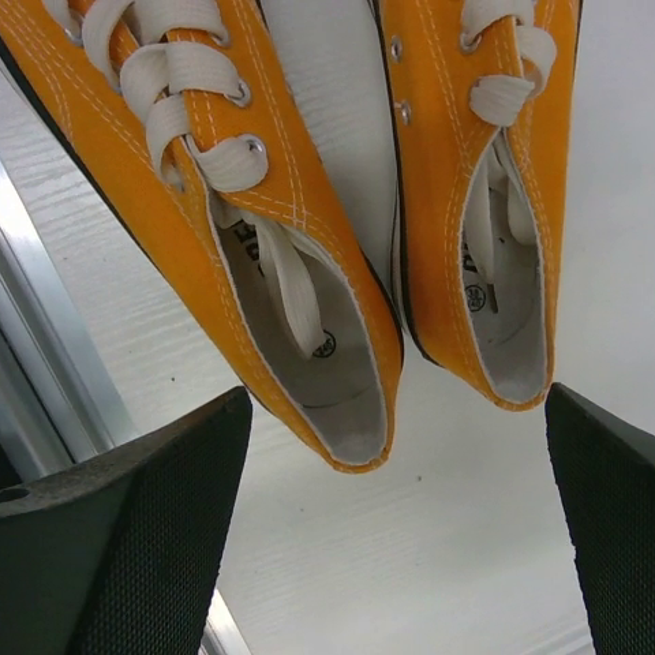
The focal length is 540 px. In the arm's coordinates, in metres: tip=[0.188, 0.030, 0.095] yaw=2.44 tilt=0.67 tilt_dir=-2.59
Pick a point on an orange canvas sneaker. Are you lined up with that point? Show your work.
Orange canvas sneaker: pixel (168, 96)
Going straight down, the gripper lands at: (374, 369)
Gap right in the image ≈ -0.056 m
Gap up in the image ≈ 0.081 m
Image right, in the arm's axes = (cos(yaw), sin(yaw)) = (cos(2.44), sin(2.44)) = (-0.764, 0.645)
Image up, in the arm's axes = (-sin(yaw), cos(yaw)) = (-0.645, -0.764)
Move = gap right · image right + gap up · image up = -0.056 · (-0.764, 0.645) + 0.081 · (-0.645, -0.764) = (-0.009, -0.098) m
Goal = tip + move = (0.188, 0.030) + (-0.009, -0.098) = (0.179, -0.068) m
Length of the move = √((-0.009)² + (-0.098)²) = 0.098 m
Lined up (within 0.02 m)? 0.098 ≥ 0.02, so no
